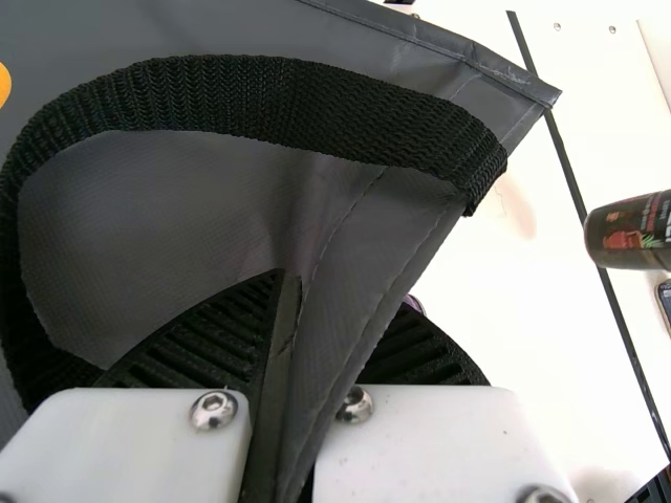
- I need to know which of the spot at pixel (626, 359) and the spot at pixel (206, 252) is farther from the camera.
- That would be the spot at pixel (626, 359).
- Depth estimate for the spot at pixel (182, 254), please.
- It's 20.4 cm away.
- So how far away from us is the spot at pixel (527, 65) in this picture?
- The camera is 52.6 cm from the spot at pixel (527, 65).
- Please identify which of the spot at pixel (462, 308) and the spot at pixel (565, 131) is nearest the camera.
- The spot at pixel (462, 308) is closest.
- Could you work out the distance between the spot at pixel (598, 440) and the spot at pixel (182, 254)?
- Around 49.1 cm, point to point.
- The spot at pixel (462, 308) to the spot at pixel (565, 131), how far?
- Straight line: 30.1 cm.
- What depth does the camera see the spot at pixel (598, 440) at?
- I'd say 45.0 cm.
